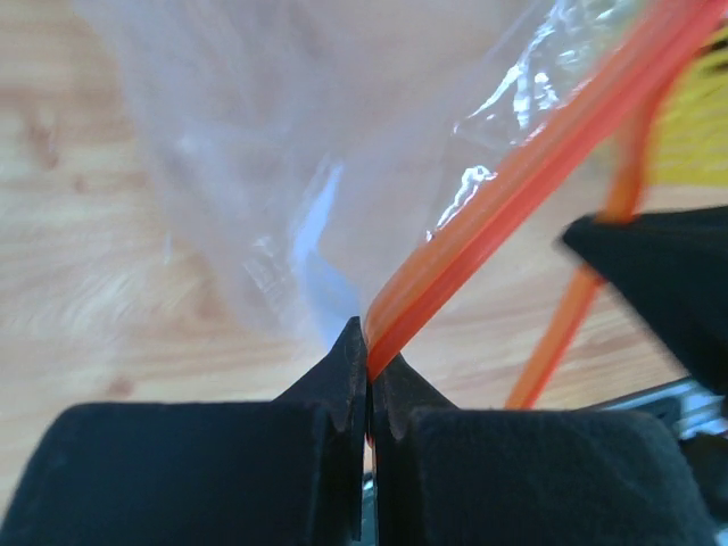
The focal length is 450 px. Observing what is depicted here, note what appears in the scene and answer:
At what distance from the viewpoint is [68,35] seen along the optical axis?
277 millimetres

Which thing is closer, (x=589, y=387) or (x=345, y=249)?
(x=345, y=249)

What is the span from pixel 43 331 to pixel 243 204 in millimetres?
157

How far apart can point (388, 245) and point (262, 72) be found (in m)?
0.165

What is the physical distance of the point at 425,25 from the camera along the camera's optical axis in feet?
1.215

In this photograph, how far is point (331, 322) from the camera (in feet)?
1.208

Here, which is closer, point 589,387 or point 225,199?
point 225,199

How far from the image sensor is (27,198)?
0.279m

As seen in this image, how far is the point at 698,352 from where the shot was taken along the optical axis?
0.164 meters

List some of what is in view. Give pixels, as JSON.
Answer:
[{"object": "zipper strip", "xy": [501, 188]}]

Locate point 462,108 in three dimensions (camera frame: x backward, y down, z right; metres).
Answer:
(-0.393, -0.150, 0.081)

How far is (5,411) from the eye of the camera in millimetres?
287

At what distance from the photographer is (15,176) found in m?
0.275

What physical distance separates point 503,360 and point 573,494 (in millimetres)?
435

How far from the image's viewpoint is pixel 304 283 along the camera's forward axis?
356 mm

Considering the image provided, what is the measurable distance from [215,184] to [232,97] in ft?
0.211

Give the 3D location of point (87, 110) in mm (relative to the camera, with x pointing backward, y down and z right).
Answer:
(-286, -108, -185)
